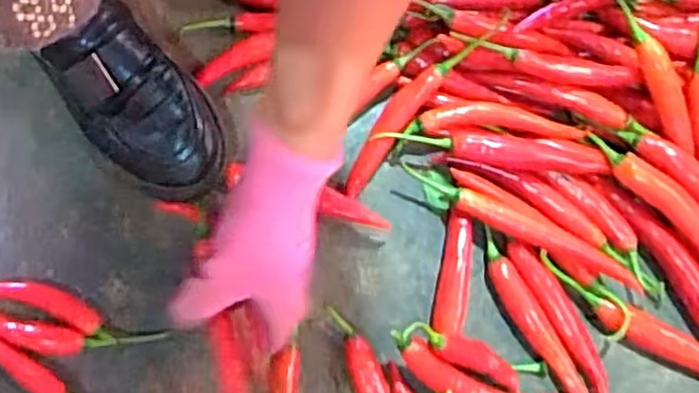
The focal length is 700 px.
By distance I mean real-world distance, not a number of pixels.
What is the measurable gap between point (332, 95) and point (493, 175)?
217mm

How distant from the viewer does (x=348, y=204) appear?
0.52m

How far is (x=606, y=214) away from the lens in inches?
21.95

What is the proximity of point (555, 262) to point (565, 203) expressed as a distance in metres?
0.04

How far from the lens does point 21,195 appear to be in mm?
481

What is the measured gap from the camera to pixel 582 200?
557mm

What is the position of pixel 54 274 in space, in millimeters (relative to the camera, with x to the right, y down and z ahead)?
(-211, 56, 475)

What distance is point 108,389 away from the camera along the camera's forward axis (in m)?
0.47

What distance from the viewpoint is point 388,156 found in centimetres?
54.5

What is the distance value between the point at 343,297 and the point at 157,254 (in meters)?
0.14

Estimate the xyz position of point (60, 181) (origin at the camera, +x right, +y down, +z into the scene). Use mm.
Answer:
(-214, -10, 488)

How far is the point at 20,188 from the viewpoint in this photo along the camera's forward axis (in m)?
0.48

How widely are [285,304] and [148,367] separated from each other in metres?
0.12

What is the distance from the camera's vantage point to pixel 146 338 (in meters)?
0.47

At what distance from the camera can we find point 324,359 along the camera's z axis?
50.8 cm

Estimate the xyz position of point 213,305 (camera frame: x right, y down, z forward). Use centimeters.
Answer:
(-8.5, 6.7, 43.0)

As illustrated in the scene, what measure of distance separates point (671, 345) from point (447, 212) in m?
0.17

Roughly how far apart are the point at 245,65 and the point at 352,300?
0.19m
